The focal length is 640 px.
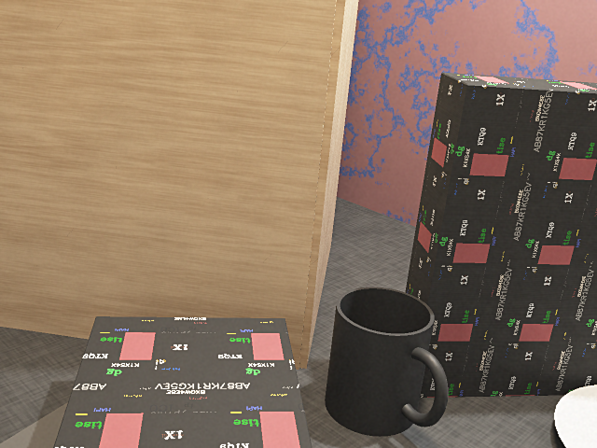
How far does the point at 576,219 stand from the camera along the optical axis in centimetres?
52.8

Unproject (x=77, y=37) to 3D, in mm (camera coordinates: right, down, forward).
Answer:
(-178, -150, 515)

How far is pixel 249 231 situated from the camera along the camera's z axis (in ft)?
1.83

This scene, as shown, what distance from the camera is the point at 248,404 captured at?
1.461 feet

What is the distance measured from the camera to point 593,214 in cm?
52.9

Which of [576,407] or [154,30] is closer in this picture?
[154,30]

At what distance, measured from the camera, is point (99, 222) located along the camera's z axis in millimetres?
572

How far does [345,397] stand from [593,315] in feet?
0.78

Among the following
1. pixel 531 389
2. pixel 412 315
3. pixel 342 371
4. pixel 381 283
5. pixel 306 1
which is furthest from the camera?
pixel 381 283

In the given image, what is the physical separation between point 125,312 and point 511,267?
35.2cm

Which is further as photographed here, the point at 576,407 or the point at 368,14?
the point at 368,14

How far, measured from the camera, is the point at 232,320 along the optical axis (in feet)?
1.80

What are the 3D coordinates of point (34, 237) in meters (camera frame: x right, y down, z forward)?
(-0.242, 0.012, 0.586)

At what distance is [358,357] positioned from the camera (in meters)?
0.50

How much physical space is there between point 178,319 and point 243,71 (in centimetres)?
21.4

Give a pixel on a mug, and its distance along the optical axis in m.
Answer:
(381, 363), 0.497 m

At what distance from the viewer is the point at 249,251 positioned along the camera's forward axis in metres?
0.56

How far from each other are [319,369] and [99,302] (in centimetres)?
21.7
